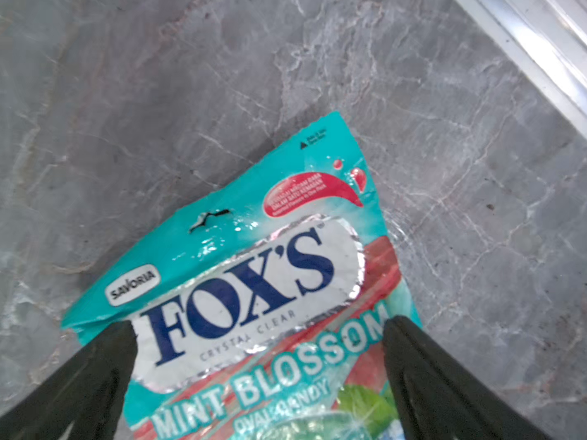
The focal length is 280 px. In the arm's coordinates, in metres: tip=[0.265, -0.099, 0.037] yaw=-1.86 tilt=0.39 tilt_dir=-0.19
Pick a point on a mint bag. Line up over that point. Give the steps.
Mint bag: pixel (254, 270)
Where the gripper would land: (260, 332)
Offset right in the picture ≈ -0.002 m
Offset up in the picture ≈ 0.020 m
Picture right, in the arm's axes = (cos(yaw), sin(yaw)) = (cos(-1.86), sin(-1.86)) = (-0.285, -0.958)
Picture up, in the arm's axes = (-sin(yaw), cos(yaw)) = (0.958, -0.285)
Move = offset right × picture right + offset up × picture up = -0.002 × (-0.285, -0.958) + 0.020 × (0.958, -0.285) = (0.020, -0.004) m
Goal = tip + move = (0.265, -0.099) + (0.020, -0.004) = (0.285, -0.103) m
Distance to move = √(0.020² + (-0.004)²) = 0.02040 m
Lined up already (within 0.02 m)? 0.02040 ≥ 0.02, so no
